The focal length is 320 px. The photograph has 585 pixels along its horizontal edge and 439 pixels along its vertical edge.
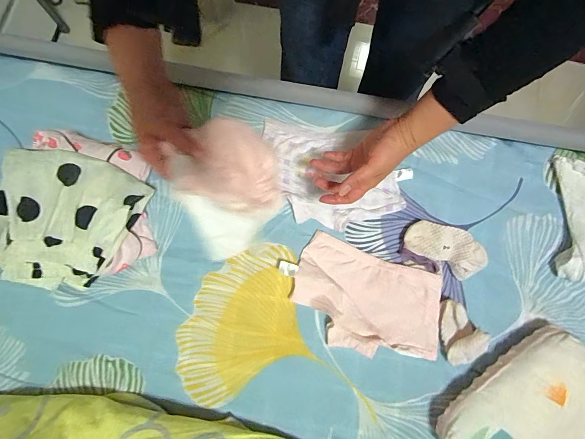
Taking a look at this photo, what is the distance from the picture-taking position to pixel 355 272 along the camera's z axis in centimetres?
53.7

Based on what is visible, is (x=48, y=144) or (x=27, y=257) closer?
(x=27, y=257)

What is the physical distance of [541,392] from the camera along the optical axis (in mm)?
449

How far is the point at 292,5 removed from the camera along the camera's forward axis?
531 mm

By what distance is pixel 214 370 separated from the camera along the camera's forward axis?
1.636 feet

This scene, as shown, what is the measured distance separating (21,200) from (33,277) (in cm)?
11.1

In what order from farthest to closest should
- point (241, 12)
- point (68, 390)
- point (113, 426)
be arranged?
1. point (241, 12)
2. point (68, 390)
3. point (113, 426)

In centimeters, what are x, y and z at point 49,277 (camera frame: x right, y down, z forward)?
(-35.0, 8.3, 45.7)

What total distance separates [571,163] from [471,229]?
0.642ft

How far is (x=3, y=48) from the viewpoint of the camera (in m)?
0.635

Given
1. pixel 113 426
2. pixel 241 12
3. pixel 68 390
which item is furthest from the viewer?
pixel 241 12

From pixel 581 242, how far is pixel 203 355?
0.620m

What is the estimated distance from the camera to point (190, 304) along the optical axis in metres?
0.525

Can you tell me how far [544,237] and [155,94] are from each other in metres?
0.617

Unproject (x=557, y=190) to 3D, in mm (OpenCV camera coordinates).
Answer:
(446, -48, 533)

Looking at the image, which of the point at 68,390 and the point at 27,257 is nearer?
the point at 27,257

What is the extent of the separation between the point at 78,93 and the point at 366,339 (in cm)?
67.6

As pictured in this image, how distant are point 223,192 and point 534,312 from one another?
54.2 centimetres

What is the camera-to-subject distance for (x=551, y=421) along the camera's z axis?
446mm

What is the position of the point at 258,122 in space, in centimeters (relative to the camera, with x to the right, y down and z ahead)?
(-6.0, -17.5, 57.0)

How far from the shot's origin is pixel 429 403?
0.502 metres

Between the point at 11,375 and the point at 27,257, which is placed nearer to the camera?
the point at 27,257

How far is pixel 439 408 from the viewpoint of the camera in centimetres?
49.5
